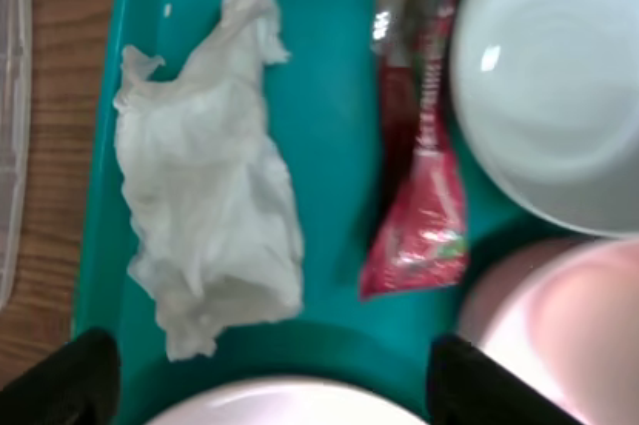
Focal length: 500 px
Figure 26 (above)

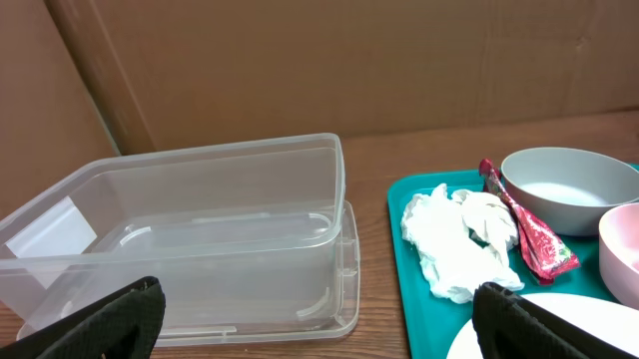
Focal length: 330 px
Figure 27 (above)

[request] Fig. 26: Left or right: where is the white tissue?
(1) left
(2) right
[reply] (1) left
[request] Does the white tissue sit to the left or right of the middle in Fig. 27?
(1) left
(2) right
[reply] (2) right
